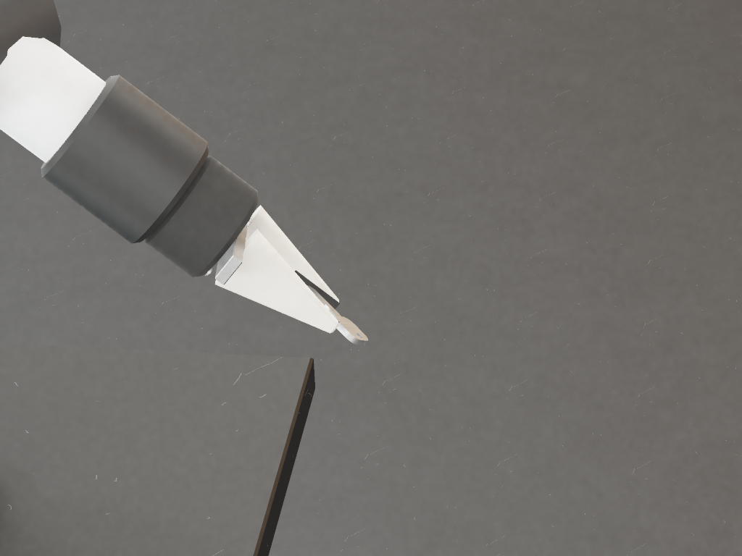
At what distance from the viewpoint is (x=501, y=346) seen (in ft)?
9.70

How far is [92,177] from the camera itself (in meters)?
1.19

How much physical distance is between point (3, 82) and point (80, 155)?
5.2 cm

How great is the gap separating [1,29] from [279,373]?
21.18 inches

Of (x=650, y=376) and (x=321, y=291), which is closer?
(x=321, y=291)

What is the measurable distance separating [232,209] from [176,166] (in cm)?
3.7

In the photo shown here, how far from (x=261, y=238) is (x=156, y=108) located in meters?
0.08

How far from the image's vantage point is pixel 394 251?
316.1 centimetres

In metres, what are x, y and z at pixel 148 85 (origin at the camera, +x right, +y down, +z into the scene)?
(-0.337, -0.292, 3.603)

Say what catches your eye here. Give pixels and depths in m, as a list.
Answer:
- key (344, 323): 1.236 m

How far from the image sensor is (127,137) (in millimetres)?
1184

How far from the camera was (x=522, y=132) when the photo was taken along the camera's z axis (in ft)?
11.27

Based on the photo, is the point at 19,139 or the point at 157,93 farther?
the point at 157,93

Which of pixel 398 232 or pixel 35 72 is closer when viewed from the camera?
pixel 35 72

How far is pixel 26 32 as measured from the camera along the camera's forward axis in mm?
1185

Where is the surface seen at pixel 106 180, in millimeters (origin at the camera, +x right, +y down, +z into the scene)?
(-131, -48, 1186)

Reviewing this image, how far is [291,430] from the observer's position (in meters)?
1.60

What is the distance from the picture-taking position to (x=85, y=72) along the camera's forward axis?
1.20 m
